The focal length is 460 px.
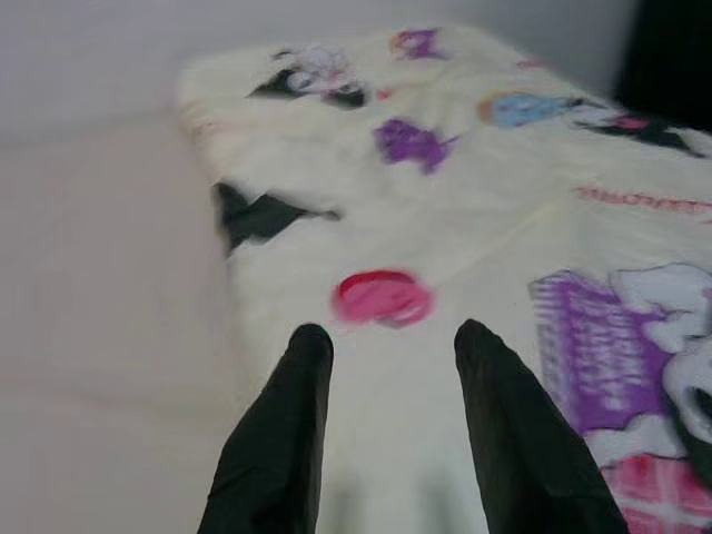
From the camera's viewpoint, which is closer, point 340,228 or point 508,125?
point 340,228

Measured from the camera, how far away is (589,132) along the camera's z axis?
1.806 feet

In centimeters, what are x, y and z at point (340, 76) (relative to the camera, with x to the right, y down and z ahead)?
(-3.1, -32.7, 76.7)

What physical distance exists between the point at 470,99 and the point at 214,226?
1.341ft

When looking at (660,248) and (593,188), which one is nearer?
(660,248)

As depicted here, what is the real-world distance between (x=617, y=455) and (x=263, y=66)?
76.2cm

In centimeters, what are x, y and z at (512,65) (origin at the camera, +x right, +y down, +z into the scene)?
(27.5, -36.3, 80.1)

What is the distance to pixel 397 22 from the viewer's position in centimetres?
89.0

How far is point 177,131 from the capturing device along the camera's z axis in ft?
2.532

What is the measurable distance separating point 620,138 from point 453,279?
343 millimetres

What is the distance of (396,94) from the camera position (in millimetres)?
694

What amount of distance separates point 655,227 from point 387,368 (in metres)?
0.262

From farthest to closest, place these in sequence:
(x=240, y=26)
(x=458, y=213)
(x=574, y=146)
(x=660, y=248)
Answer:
(x=240, y=26) > (x=574, y=146) > (x=458, y=213) > (x=660, y=248)

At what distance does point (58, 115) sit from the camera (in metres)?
0.813

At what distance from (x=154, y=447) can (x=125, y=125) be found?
708 mm

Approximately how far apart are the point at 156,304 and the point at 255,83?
1.503 feet

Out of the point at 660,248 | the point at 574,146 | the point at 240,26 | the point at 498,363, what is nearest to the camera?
the point at 498,363

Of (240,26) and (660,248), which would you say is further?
(240,26)

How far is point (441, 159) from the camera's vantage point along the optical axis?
51.9cm

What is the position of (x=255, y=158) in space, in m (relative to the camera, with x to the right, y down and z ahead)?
(-0.114, -0.120, 0.495)

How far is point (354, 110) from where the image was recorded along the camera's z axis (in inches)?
25.23

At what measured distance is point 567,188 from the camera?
1.463 ft

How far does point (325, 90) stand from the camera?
2.367ft
